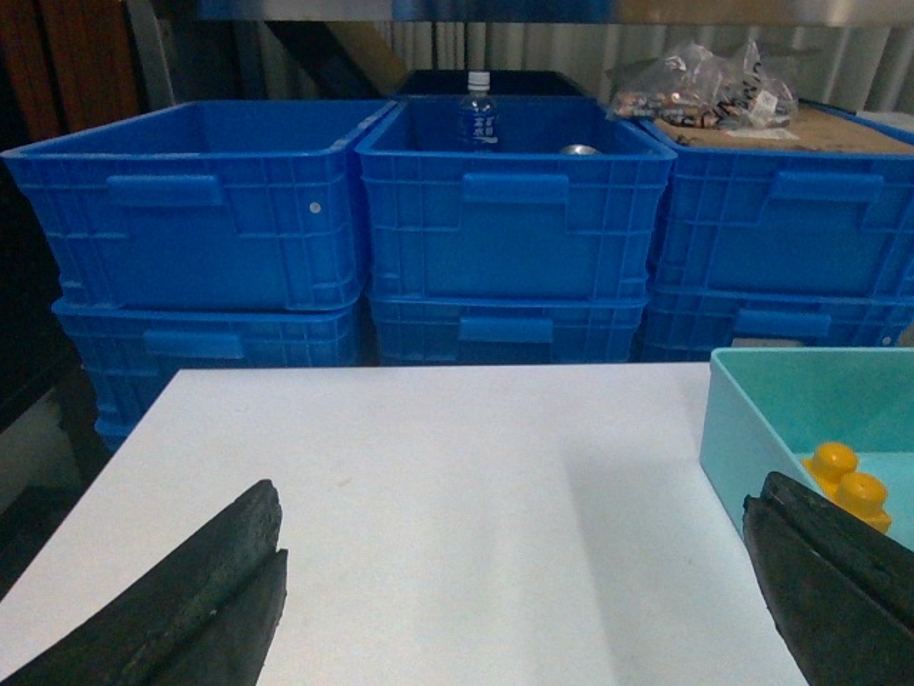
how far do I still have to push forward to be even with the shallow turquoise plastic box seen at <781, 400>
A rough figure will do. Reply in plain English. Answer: Around 30cm forward.
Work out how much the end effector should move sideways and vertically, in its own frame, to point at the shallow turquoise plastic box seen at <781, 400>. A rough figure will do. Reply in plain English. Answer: It's 24cm to the right and 20cm down in the gripper's frame.
